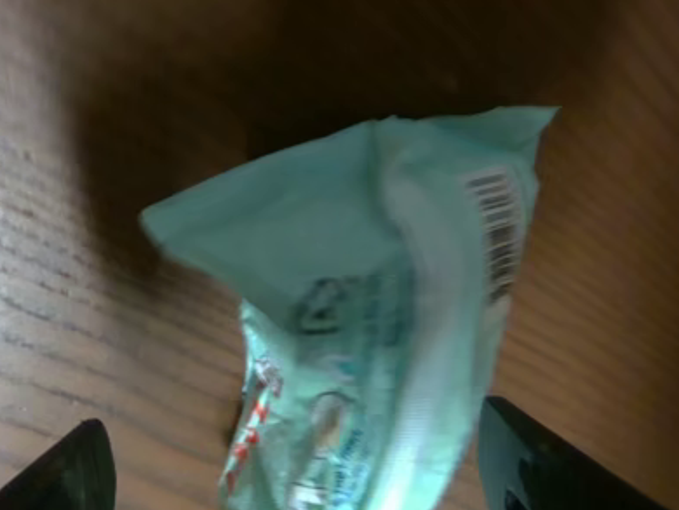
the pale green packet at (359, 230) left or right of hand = right
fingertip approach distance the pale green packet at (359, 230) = 0.015 m
